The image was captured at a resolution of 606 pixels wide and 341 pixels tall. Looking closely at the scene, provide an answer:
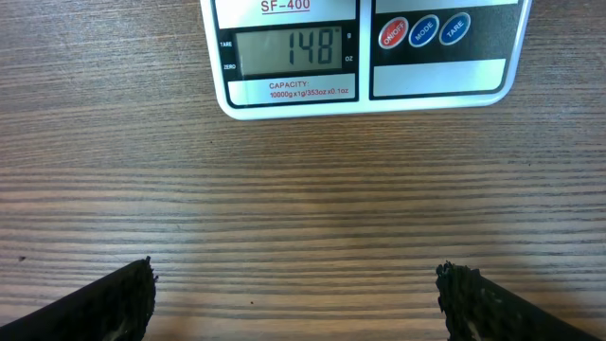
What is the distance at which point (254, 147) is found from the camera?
0.18 m

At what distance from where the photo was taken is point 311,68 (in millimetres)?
153

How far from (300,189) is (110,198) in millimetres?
123

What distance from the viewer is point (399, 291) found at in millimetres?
215

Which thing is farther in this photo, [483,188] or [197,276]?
[197,276]

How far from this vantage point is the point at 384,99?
0.521 ft

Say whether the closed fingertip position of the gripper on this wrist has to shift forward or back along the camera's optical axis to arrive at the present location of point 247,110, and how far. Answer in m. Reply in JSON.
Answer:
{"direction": "forward", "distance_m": 0.066}

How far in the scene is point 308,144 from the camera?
0.18 m

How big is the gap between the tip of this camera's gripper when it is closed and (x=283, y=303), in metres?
0.14

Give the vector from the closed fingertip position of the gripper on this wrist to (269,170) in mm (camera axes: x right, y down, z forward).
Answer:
(-20, -34, 94)

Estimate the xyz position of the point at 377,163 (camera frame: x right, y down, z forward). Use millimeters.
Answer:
(45, -5, 186)

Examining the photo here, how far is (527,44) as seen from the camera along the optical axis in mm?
164

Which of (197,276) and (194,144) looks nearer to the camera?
(194,144)

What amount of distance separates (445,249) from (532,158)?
7.7cm

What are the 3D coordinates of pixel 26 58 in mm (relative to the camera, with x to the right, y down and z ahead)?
(-156, -64, 171)

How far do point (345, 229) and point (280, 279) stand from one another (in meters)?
0.06

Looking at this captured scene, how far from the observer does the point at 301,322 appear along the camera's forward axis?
0.738 ft

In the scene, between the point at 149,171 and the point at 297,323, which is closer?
the point at 149,171

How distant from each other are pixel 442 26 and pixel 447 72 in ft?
0.07

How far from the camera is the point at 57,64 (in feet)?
0.56

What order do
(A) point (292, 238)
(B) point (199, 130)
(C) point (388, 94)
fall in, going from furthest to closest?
(A) point (292, 238), (B) point (199, 130), (C) point (388, 94)

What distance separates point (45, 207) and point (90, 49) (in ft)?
0.36

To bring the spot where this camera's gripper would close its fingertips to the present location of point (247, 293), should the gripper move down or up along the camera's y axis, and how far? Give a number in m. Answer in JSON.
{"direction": "down", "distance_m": 0.053}

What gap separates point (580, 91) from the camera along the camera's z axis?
6.73 inches

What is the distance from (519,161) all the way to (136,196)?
0.24 metres

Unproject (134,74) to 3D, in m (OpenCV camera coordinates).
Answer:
(-0.096, -0.055, 0.173)

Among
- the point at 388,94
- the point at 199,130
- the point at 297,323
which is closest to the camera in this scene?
the point at 388,94
